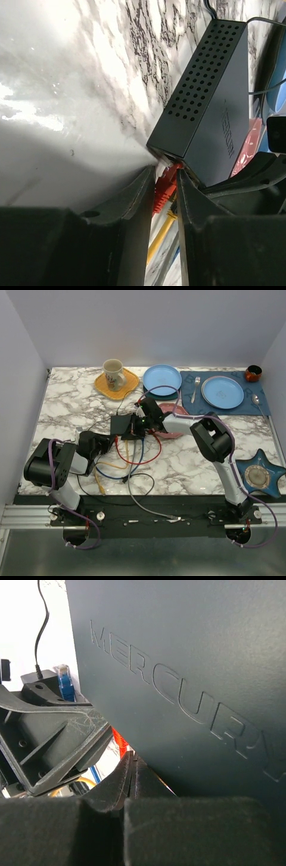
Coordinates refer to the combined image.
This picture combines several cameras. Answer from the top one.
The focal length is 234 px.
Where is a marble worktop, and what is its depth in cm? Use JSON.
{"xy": [71, 65], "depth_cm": 7.8}
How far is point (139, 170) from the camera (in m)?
0.140
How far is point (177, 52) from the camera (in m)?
0.134
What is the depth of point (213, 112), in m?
0.151
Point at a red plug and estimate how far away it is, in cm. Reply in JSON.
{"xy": [163, 190], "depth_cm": 15.0}
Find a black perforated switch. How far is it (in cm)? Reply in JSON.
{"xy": [211, 101], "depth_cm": 14.2}
